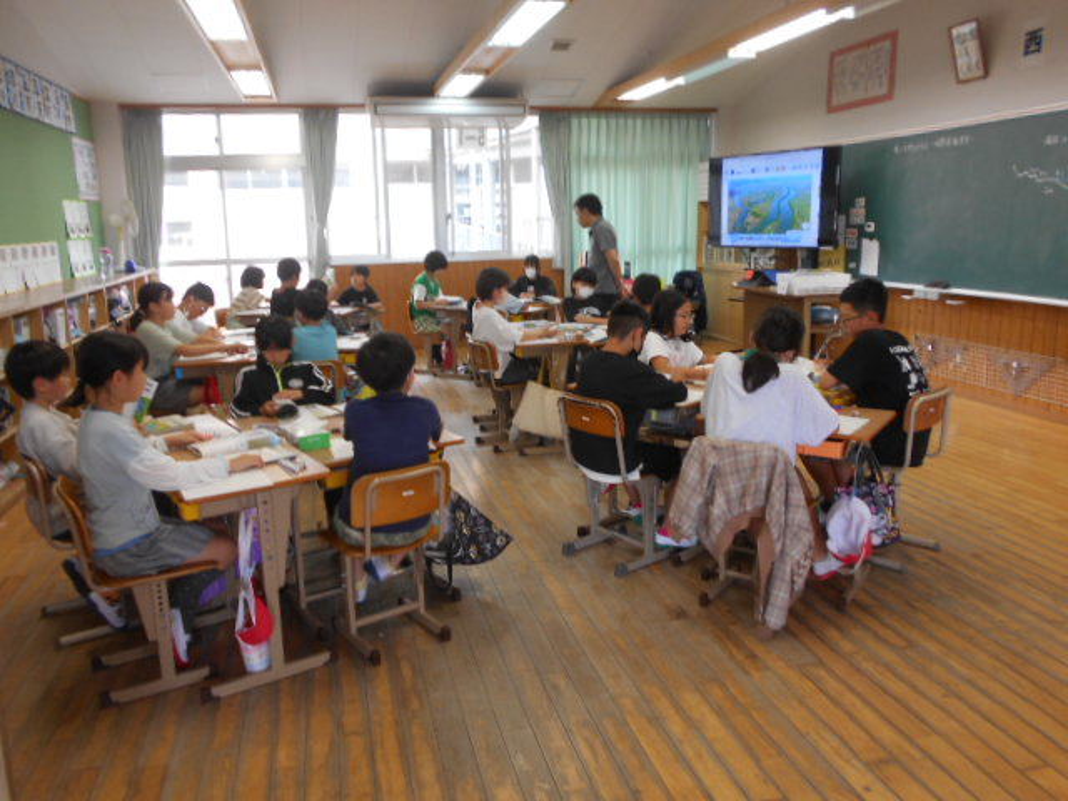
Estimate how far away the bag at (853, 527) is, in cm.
293.0
